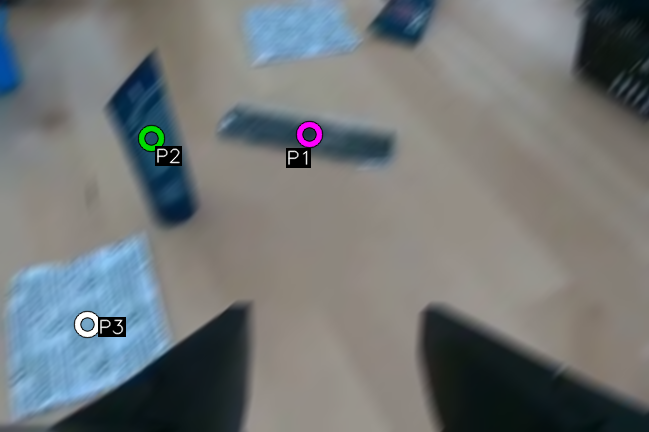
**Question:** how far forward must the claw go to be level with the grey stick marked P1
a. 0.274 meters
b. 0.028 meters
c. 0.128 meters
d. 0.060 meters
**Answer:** a

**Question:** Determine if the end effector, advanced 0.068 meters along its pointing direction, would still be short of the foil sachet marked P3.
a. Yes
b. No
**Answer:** a

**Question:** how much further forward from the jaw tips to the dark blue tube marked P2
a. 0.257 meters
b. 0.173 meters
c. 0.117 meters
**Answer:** b

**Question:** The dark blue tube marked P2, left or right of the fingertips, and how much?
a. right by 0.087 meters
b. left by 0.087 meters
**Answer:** b

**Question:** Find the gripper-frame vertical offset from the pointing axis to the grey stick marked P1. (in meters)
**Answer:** Up by 0.002 meters.

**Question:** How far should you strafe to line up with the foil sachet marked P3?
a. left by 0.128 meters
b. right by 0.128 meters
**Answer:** a

